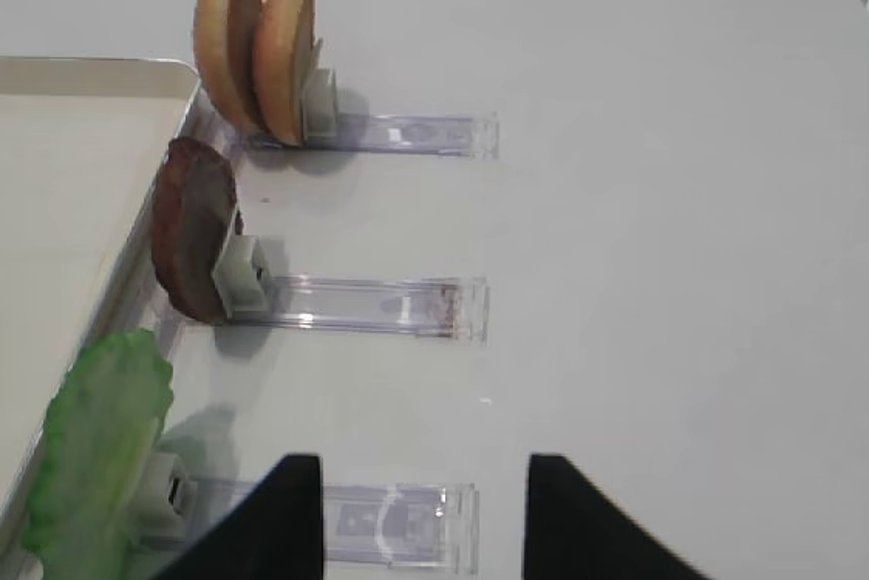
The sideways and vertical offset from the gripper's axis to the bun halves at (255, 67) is 94 millimeters to the left and 57 millimeters up.
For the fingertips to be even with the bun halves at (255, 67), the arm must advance 356 millimeters.
